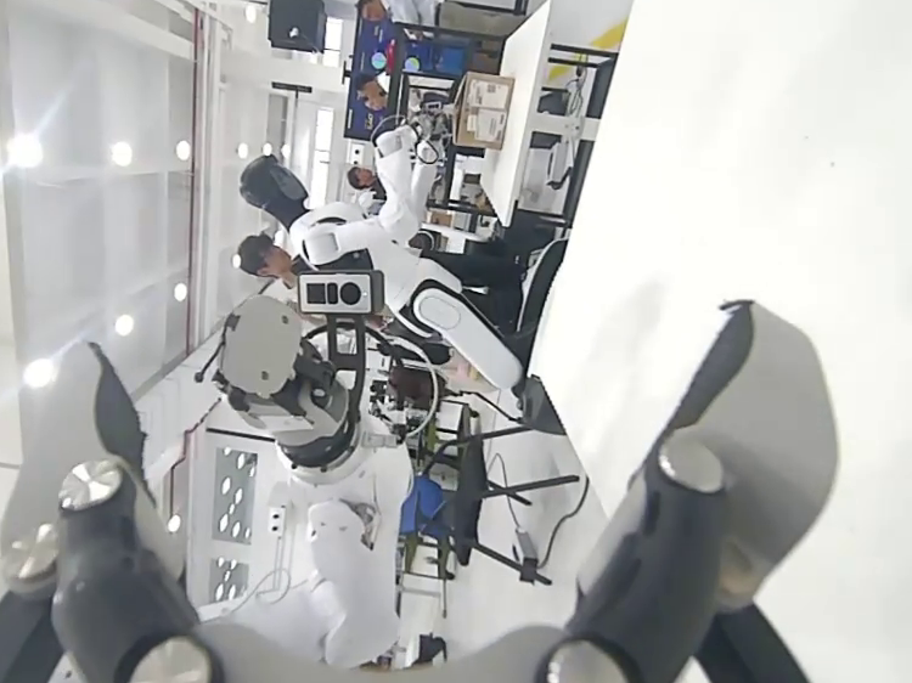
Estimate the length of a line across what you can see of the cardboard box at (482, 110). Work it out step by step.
True size ≈ 22.7 cm
Opposite edges: (477, 148), (487, 74)
Size in the image = √((487 − 477)² + (148 − 74)²) = 75 px
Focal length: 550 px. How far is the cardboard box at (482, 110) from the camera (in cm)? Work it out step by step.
Distance = focal length × true size / size in the image = 550 × 22.7 / 75 = 166.5 cm
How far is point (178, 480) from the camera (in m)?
5.85
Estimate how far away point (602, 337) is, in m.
0.50
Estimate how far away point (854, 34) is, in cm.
25.2
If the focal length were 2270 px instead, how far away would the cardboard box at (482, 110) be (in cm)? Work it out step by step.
Distance = focal length × true size / size in the image = 2270 × 22.7 / 75 = 687.1 cm
